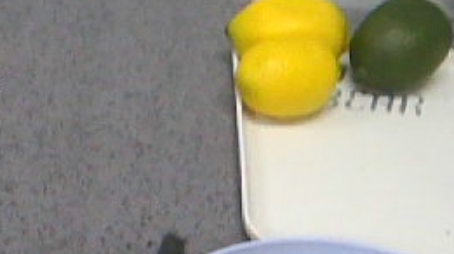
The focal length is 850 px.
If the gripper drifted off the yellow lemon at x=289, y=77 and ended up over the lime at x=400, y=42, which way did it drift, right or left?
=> Right
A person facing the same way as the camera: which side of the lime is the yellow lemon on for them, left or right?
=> Left
